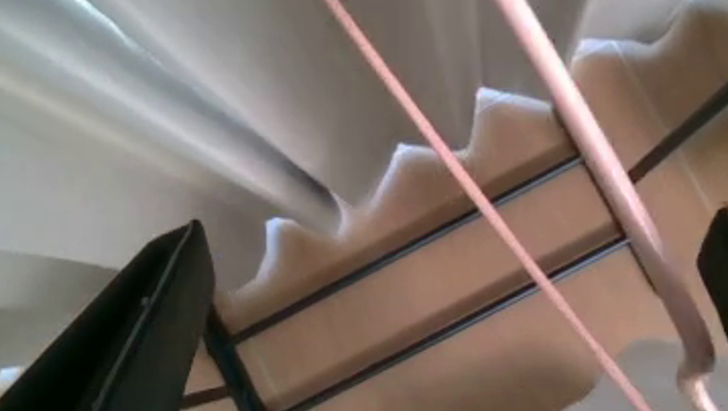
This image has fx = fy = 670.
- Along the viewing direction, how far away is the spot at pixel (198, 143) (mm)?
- It's about 623 mm away.
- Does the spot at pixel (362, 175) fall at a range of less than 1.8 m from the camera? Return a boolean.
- true
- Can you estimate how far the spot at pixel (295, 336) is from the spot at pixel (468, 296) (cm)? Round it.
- Around 32 cm, point to point.
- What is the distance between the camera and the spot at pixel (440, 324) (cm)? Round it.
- That's 114 cm.
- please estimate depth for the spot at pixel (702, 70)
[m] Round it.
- 1.15 m or so.
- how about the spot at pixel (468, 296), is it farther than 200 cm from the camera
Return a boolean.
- false
